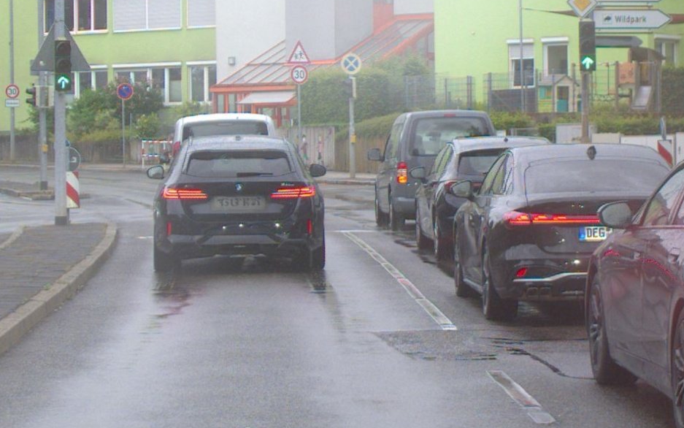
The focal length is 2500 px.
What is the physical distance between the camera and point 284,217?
26.8m

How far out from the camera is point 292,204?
26853 millimetres

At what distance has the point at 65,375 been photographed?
15564mm

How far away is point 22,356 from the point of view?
54.5 feet
